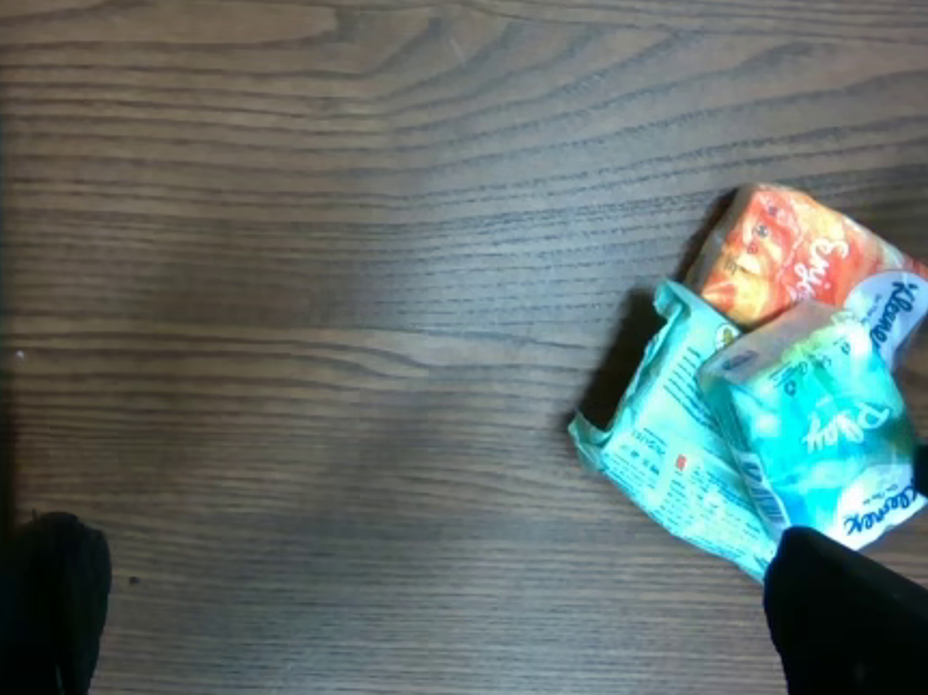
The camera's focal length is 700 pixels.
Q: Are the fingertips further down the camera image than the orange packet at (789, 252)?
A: Yes.
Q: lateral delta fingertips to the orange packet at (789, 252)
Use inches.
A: Roughly 5.1 in right for the orange packet at (789, 252).
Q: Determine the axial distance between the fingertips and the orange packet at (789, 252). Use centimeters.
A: About 16.3 cm, forward only.
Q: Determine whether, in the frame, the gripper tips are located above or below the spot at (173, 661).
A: The gripper tips appear above the spot at (173, 661) in the frame.
